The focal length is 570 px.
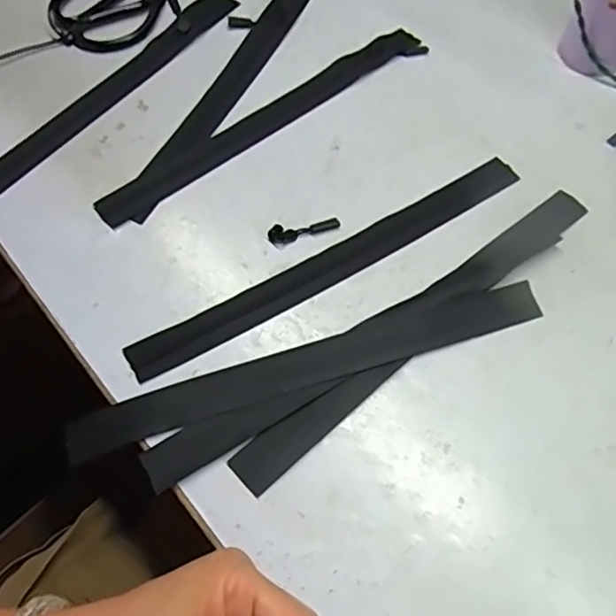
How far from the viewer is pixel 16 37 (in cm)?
56.6

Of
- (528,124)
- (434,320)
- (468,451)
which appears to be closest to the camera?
(468,451)

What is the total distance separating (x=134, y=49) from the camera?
1.806 ft

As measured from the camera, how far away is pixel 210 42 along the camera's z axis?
55.5 cm

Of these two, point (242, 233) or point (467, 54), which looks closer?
point (242, 233)

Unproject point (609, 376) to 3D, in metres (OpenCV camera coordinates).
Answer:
(0.218, 0.050, 0.412)

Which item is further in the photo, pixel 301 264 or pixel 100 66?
pixel 100 66

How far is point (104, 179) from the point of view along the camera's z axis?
0.48 meters

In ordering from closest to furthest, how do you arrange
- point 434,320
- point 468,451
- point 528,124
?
1. point 468,451
2. point 434,320
3. point 528,124

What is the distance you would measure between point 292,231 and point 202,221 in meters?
0.07

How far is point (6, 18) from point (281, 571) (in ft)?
1.88

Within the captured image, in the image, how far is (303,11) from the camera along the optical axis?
583 mm

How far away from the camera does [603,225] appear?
47.0 centimetres

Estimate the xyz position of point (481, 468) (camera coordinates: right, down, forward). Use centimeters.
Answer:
(11.5, 10.7, 37.9)

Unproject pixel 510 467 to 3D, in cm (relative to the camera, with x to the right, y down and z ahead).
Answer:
(13.5, 10.7, 37.9)

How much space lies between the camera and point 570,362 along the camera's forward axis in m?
0.42

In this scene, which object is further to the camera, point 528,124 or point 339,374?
point 528,124

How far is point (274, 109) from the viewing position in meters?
0.52

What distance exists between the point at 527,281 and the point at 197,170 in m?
0.28

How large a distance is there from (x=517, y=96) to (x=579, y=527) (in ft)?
1.27

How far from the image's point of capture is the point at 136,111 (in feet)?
1.69

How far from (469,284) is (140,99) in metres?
0.34

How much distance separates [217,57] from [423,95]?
0.20 meters
